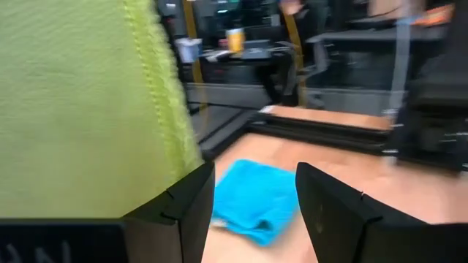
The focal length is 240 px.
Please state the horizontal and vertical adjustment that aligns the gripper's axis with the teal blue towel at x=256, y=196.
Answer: 2.1cm right; 16.5cm down
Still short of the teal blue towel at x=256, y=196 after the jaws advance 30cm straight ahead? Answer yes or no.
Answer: no
